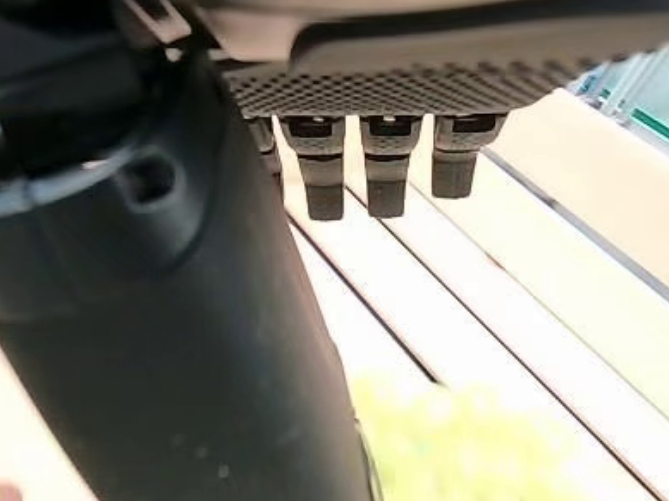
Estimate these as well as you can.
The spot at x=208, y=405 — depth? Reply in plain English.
Roughly 0.064 m.
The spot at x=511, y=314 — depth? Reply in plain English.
Roughly 0.339 m.
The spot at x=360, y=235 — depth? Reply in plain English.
Roughly 0.370 m.
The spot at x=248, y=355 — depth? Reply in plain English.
Roughly 0.063 m.
